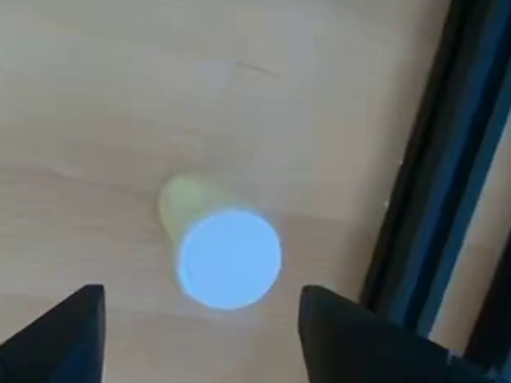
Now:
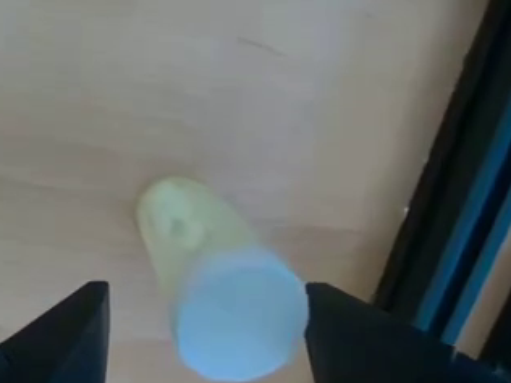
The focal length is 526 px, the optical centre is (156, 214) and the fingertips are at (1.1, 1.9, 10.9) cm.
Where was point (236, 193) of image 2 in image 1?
[241, 188]
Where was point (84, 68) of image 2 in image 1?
[118, 86]
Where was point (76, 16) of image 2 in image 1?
[112, 46]
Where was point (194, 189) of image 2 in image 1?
[204, 183]
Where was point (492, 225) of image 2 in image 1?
[453, 221]
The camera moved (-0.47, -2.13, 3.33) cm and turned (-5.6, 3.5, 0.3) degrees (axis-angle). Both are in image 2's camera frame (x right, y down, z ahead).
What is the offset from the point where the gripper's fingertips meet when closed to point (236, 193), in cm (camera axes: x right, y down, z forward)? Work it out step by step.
In image 1: (241, 188)
Lens distortion: small
Corrected for the turn = (241, 188) rotated by (5.6, -3.5, -0.3) degrees = (209, 136)
Parallax in y = 136 - 193 = -57 px
Pixels from centre = 136 - 214 = -78 px
Depth = (focal length · move down - pixels from centre · move ahead) / parallax = (526 · (-2.13) - (-78) · 3.33) / (-57) = (-1120.38 - (-259.74)) / (-57) = -860.64 / (-57) = 15.1 cm
Right of the camera = (x - centre x) · depth / focal length = (236 - 156) · 15.1 / 526 = 2.3 cm
Down from the camera = (y - centre y) · depth / focal length = (193 - 214) · 15.1 / 526 = -0.6 cm
Offset = (right, down, depth) - fingertips = (2.3, -0.6, 15.1) - (1.1, 1.9, 10.9) = (1.2, -2.5, 4.2) cm
Between the fingers? no
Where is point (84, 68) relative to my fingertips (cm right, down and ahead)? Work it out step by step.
In image 1: (118, 86)
Lens distortion: small
Corrected for the turn = (118, 86) rotated by (5.6, -3.5, -0.3) degrees = (83, 29)
Parallax in y = 29 - 68 = -39 px
Pixels from centre = 29 - 214 = -185 px
Depth = (focal length · move down - pixels from centre · move ahead) / parallax = (526 · (-2.13) - (-185) · 3.33) / (-39) = (-1120.38 - (-616.05)) / (-39) = -504.33 / (-39) = 12.9 cm
Right of the camera = (x - centre x) · depth / focal length = (84 - 156) · 12.9 / 526 = -1.8 cm
Down from the camera = (y - centre y) · depth / focal length = (68 - 214) · 12.9 / 526 = -3.6 cm
Offset = (right, down, depth) - fingertips = (-1.8, -3.6, 12.9) - (1.1, 1.9, 10.9) = (-2.9, -5.5, 2.0) cm
Between the fingers? no
